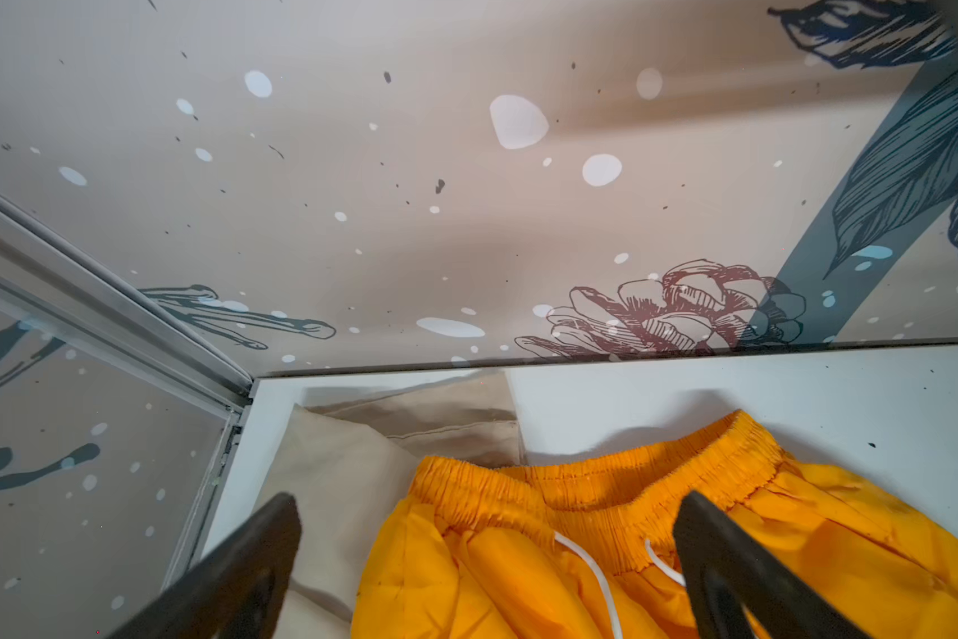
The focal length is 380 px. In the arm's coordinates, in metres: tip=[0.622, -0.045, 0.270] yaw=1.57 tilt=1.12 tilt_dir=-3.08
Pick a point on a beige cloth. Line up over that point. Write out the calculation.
Beige cloth: pixel (351, 452)
Where the gripper would land: (519, 566)
Error right in the picture ≈ -0.131 m
Error up in the picture ≈ 0.075 m
Picture right, in the arm's axes = (cos(yaw), sin(yaw)) = (cos(1.57), sin(1.57)) = (0.001, 1.000)
Picture up, in the arm's axes = (-sin(yaw), cos(yaw)) = (-1.000, 0.001)
Move = error right × picture right + error up × picture up = -0.131 × (0.001, 1.000) + 0.075 × (-1.000, 0.001) = (-0.075, -0.131) m
New position = tip + move = (0.622, -0.045) + (-0.075, -0.131) = (0.547, -0.176) m
Length of the move = √((-0.075)² + (-0.131)²) = 0.151 m
Lined up before moving (within 0.02 m)? 0.151 ≥ 0.02, so no
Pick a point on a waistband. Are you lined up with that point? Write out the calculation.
Waistband: pixel (609, 502)
Where the gripper would land: (519, 566)
Error right in the picture ≈ 0.072 m
Error up in the picture ≈ 0.041 m
Picture right, in the arm's axes = (cos(yaw), sin(yaw)) = (cos(1.57), sin(1.57)) = (0.001, 1.000)
Picture up, in the arm's axes = (-sin(yaw), cos(yaw)) = (-1.000, 0.001)
Move = error right × picture right + error up × picture up = 0.072 × (0.001, 1.000) + 0.041 × (-1.000, 0.001) = (-0.041, 0.072) m
New position = tip + move = (0.622, -0.045) + (-0.041, 0.072) = (0.581, 0.027) m
Length of the move = √((-0.041)² + 0.072²) = 0.083 m
Lined up (within 0.02 m)? 0.083 ≥ 0.02, so no
